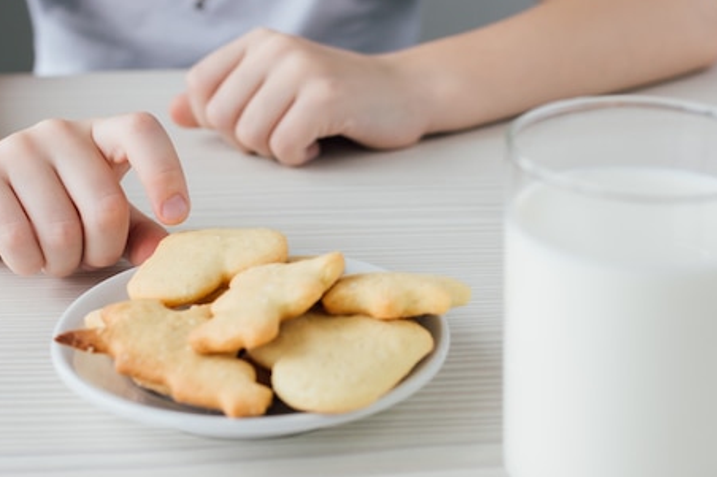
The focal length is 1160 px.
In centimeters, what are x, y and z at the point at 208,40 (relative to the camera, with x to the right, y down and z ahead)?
(-16, -22, 127)

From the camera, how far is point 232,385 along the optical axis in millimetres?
494

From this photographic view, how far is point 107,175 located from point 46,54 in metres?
0.67

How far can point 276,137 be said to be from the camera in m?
0.85

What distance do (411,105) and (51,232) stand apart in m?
0.33

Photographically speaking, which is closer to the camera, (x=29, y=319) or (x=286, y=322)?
(x=286, y=322)

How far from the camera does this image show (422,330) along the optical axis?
1.78 ft

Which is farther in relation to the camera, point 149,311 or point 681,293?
point 149,311

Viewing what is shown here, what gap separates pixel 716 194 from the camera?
40cm

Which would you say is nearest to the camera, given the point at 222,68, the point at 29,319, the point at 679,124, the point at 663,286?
the point at 663,286

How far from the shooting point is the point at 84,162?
702 millimetres

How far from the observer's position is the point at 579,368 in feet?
1.45

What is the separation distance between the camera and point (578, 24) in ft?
3.34

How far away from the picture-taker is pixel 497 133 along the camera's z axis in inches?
36.5

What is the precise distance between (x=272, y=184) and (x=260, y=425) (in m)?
0.37

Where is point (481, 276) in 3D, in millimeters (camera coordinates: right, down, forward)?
(74, 23, 698)

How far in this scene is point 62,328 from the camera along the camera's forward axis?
59 cm

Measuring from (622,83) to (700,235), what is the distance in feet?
2.01

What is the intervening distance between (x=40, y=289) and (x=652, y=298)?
1.35 feet

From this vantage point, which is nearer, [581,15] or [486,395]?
[486,395]

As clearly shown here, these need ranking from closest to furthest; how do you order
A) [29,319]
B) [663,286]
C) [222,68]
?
[663,286] → [29,319] → [222,68]

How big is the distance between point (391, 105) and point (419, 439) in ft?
1.33

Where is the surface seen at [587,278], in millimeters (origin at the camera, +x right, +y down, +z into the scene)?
(84, 15, 423)
